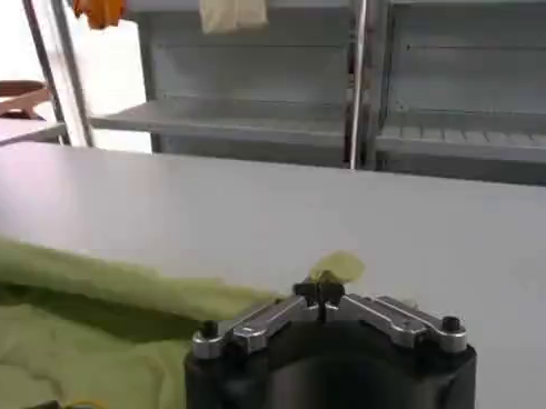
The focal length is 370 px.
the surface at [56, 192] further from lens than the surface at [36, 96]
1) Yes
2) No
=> 2
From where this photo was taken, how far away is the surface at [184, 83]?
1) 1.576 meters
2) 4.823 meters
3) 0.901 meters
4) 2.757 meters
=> 1
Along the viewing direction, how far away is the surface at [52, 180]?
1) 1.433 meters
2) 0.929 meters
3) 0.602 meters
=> 3
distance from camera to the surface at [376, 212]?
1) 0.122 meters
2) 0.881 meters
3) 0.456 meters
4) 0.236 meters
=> 3
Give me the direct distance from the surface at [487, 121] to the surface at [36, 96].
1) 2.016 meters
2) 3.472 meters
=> 1
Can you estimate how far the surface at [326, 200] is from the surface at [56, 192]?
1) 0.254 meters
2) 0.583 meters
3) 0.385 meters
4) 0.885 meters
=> 3
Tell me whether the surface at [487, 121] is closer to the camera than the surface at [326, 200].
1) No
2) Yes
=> 1
